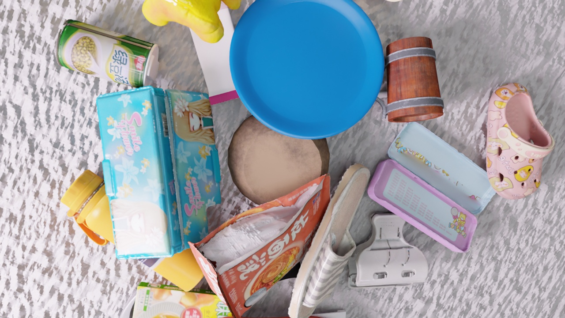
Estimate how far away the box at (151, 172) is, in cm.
56.3
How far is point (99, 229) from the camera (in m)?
0.580
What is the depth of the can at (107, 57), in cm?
56.1
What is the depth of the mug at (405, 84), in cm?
60.9
